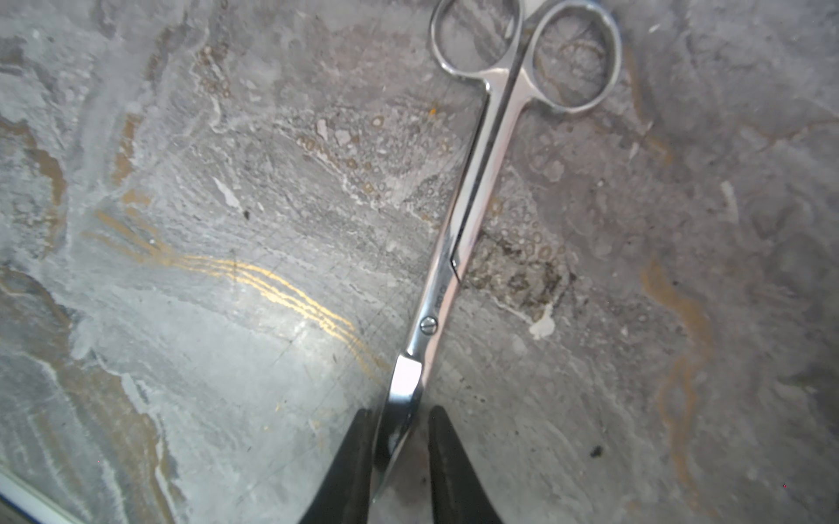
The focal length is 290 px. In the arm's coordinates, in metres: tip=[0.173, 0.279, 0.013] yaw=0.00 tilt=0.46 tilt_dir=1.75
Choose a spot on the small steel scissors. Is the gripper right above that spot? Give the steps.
Small steel scissors: pixel (508, 79)
Going straight down, the gripper lands at: (396, 419)
Error right in the picture ≈ 0.036 m
Error up in the picture ≈ 0.102 m
Picture right, in the arm's axes = (cos(yaw), sin(yaw)) = (cos(0.00), sin(0.00)) = (1.000, 0.000)
Picture up, in the arm's axes = (-sin(yaw), cos(yaw)) = (0.000, 1.000)
Move = error right * picture right + error up * picture up = 0.036 * (1.000, 0.000) + 0.102 * (0.000, 1.000) = (0.036, 0.102) m
New position = tip + move = (0.173, 0.279) + (0.036, 0.102) = (0.209, 0.381) m
Length of the move = sqrt(0.036^2 + 0.102^2) = 0.108 m
Lined up (within 0.02 m)? 0.108 >= 0.02, so no
